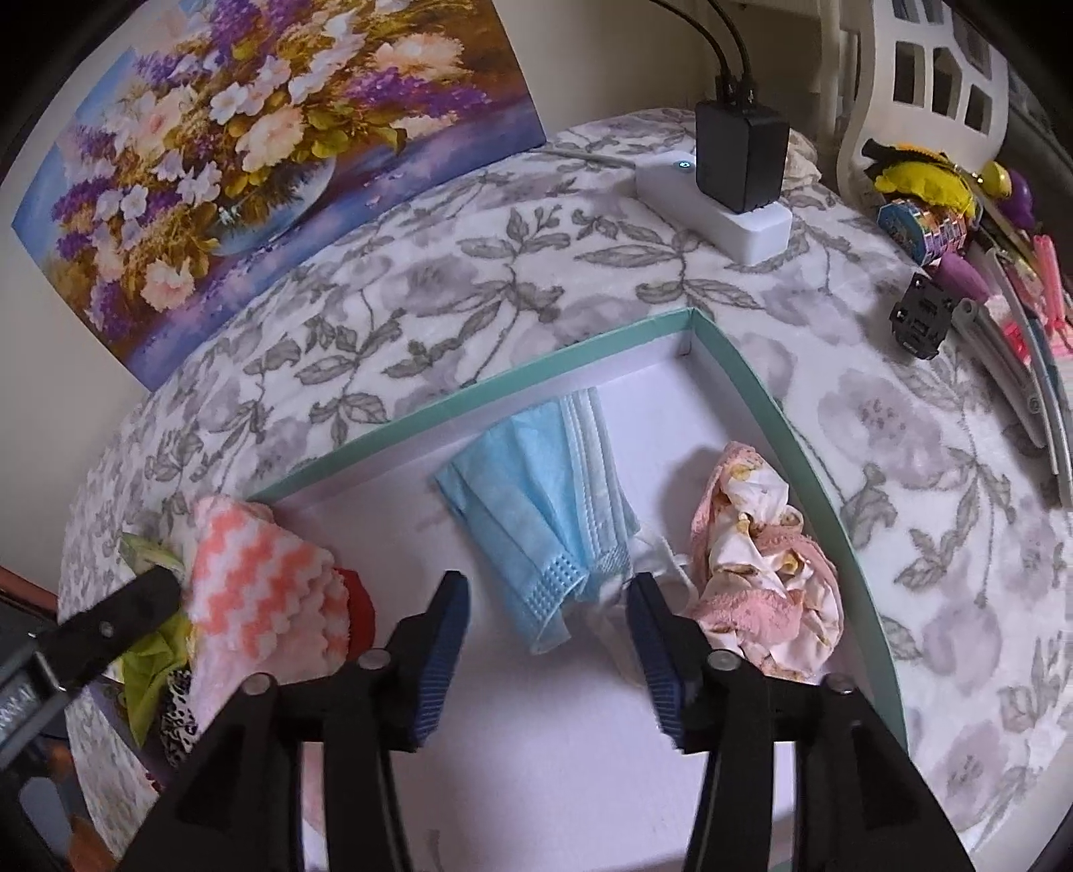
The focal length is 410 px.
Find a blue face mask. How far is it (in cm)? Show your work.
Pixel: (544, 510)
Opposite edges: (486, 557), (619, 482)
Apparent size = √((619 - 486)² + (557 - 482)²) = 153 px
Physical size ≈ 5.6 cm
Distance from the camera = focal length · physical size / apparent size = 410 · 5.6 / 153 = 15.0 cm
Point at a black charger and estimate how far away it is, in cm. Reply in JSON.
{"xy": [731, 182], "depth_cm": 17.4}
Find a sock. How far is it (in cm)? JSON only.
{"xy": [262, 584], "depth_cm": 13.7}
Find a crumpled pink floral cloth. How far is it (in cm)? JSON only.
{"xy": [765, 571], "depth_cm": 12.1}
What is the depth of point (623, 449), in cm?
17.8
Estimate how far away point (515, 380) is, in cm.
17.7
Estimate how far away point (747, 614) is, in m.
0.105
